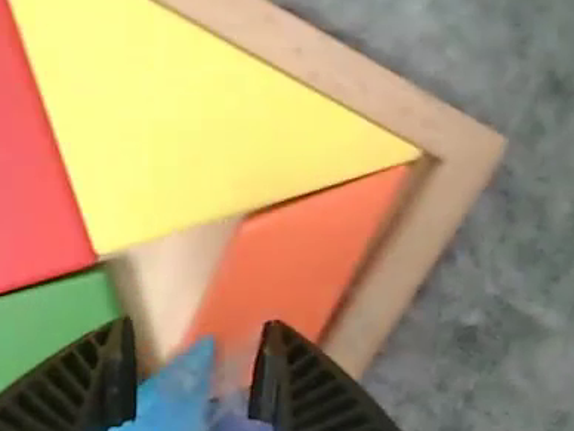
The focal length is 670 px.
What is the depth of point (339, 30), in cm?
13.8
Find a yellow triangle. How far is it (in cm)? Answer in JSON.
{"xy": [182, 132], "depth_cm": 13.4}
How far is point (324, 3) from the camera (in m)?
0.137
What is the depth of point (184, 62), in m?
0.131
